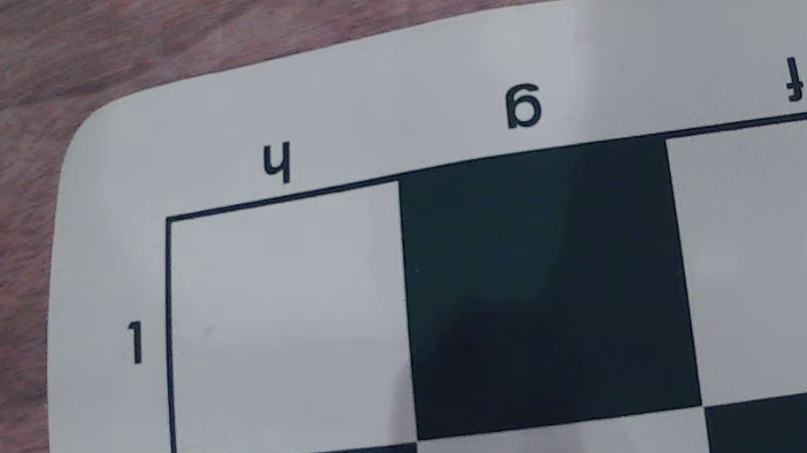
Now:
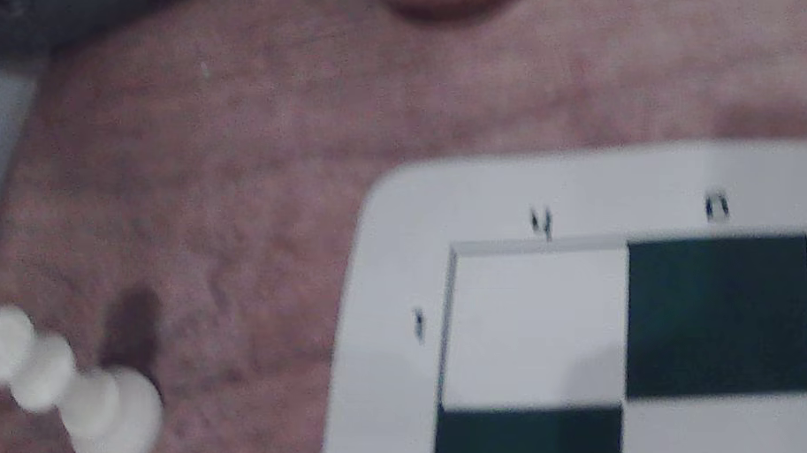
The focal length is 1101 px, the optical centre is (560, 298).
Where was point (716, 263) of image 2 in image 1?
[531, 198]
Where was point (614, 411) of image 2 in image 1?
[405, 450]
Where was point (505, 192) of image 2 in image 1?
[228, 122]
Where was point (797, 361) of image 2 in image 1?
[669, 348]
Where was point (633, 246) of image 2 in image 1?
[406, 180]
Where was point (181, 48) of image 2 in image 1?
out of view
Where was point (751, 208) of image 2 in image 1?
[578, 105]
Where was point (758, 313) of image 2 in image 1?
[601, 273]
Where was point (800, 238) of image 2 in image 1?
[655, 142]
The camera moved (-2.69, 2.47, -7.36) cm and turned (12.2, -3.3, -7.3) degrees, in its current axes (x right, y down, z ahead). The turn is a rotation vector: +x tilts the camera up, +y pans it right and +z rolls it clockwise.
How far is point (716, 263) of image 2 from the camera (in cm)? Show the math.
In image 1: (531, 198)
Lens distortion: small
With the camera's turn undone = (531, 198) rotated by (-12.2, 3.3, 7.3) degrees = (592, 434)
Disparity in y = 434 - 263 = 171 px
Pixels from centre = 434 - 298 = 136 px
Depth = (focal length × move down - pixels from centre × move ahead) / disparity = (1101 × 2.47 - 136 × (-7.36)) / 171 = (2719.47 - (-1000.96)) / 171 = 3720.43 / 171 = 21.8 cm
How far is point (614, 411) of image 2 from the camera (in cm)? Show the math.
In image 1: (405, 450)
Lens distortion: small
With the camera's turn undone = (405, 450) rotated by (-12.2, 3.3, 7.3) degrees = (429, 679)
Disparity in y = 679 - 411 = 268 px
Pixels from centre = 679 - 298 = 381 px
Depth = (focal length × move down - pixels from centre × move ahead) / disparity = (1101 × 2.47 - 381 × (-7.36)) / 268 = (2719.47 - (-2804.16)) / 268 = 5523.63 / 268 = 20.6 cm
